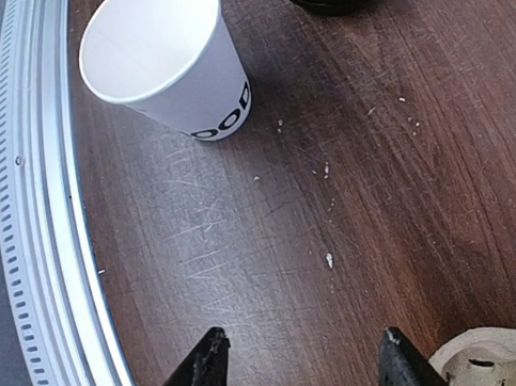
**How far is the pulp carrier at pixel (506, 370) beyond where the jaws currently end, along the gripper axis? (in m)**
0.05 m

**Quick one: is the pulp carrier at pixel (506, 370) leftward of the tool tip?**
No

